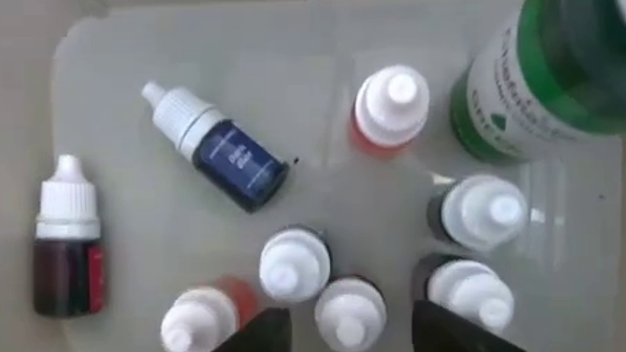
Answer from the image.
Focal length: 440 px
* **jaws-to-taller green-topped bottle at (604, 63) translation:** Right 32 mm / up 58 mm / back 28 mm.
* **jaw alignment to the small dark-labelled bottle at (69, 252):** Left 82 mm / up 7 mm.
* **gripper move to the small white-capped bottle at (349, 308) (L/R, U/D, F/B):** Left 2 mm / up 5 mm / back 4 mm.
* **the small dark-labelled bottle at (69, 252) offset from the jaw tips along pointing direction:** 25 mm.
